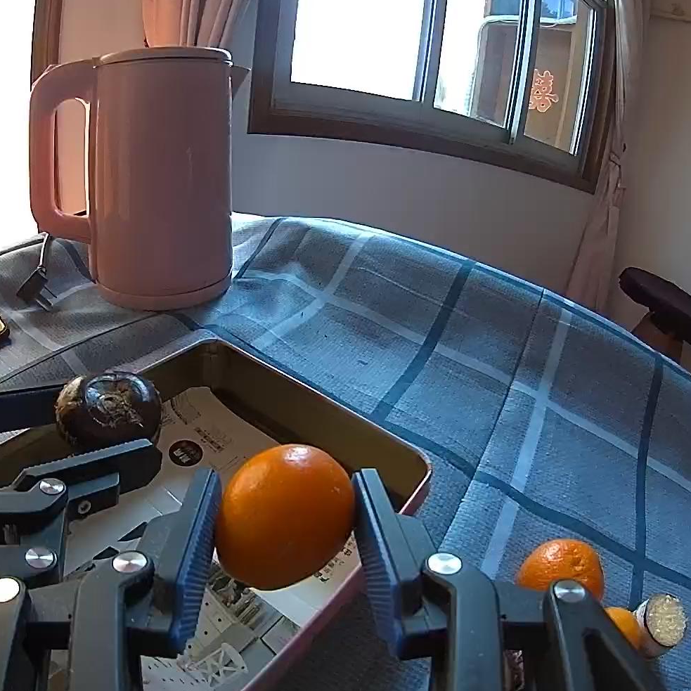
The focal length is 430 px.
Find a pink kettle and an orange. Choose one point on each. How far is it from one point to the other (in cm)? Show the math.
Pink kettle: at (155, 225), depth ≈ 34.2 cm
Orange: at (287, 514), depth ≈ 9.9 cm
Gap in the image plane ≈ 19.1 cm
Depth gap = 34.2 - 9.9 = 24.3 cm
Distance = √(gap in the image plane² + depth gap²) = √(19.1² + 24.3²) = 30.9 cm
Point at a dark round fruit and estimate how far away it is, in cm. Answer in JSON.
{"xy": [107, 410], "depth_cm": 14.8}
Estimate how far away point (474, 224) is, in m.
1.490
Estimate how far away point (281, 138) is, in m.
1.040
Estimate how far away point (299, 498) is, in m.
0.100
